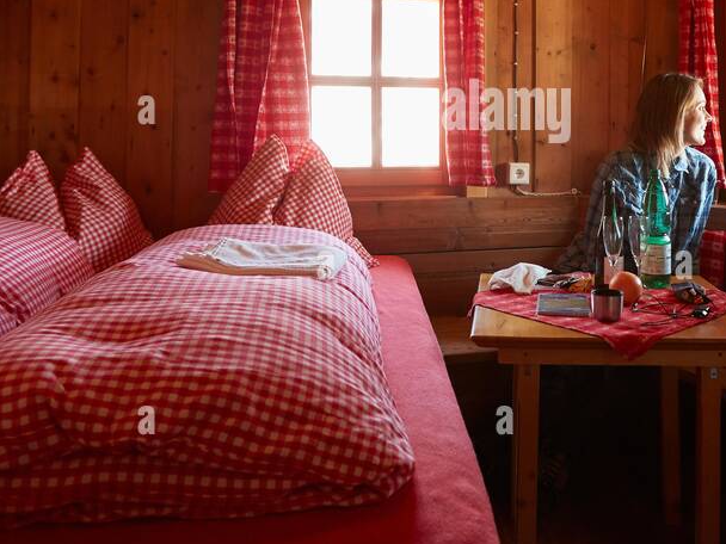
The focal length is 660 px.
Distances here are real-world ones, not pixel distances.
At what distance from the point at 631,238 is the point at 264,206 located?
1553 millimetres

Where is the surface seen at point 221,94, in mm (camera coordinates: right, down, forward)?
(-642, -847, 3232)

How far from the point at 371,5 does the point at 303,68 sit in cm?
54

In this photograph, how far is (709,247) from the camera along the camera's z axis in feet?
9.72

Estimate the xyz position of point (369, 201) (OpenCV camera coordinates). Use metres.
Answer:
(0.05, -0.36, 3.30)

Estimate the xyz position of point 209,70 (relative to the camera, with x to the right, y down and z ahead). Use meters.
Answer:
(-0.72, -0.99, 3.35)

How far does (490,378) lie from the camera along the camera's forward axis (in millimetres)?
2967

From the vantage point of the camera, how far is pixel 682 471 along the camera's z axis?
8.96 feet

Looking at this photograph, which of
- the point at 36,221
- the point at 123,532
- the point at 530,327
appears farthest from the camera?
the point at 36,221

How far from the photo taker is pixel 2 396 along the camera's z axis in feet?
4.27

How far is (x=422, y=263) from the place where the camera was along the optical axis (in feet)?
10.9

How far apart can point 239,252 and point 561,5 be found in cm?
221

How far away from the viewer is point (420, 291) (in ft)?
10.8

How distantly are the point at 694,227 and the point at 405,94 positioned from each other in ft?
5.30

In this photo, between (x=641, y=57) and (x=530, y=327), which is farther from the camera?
(x=641, y=57)

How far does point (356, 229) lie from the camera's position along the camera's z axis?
3.32 metres

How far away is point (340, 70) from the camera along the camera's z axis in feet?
11.3

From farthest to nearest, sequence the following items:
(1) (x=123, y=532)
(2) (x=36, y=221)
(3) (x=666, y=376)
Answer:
(2) (x=36, y=221)
(3) (x=666, y=376)
(1) (x=123, y=532)

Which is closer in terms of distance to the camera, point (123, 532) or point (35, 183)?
point (123, 532)

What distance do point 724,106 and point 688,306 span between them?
6.00 feet

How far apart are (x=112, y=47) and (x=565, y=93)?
223cm

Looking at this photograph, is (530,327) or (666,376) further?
(666,376)

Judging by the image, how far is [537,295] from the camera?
2.09 m
